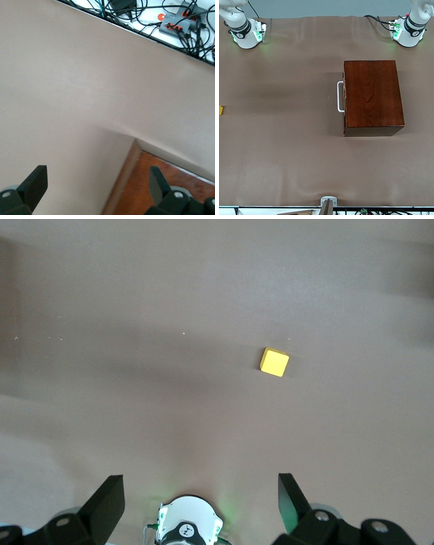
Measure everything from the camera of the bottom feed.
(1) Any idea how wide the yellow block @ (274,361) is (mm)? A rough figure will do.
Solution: 58
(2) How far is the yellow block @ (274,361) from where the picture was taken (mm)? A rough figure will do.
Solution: 576
